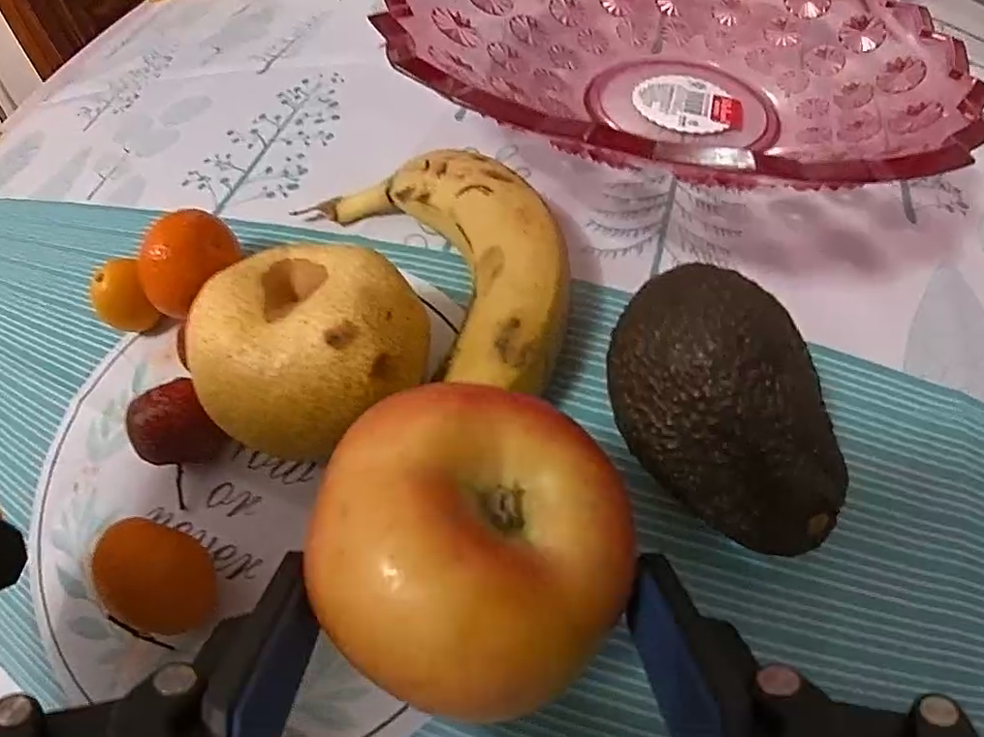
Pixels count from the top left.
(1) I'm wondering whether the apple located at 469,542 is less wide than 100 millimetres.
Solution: yes
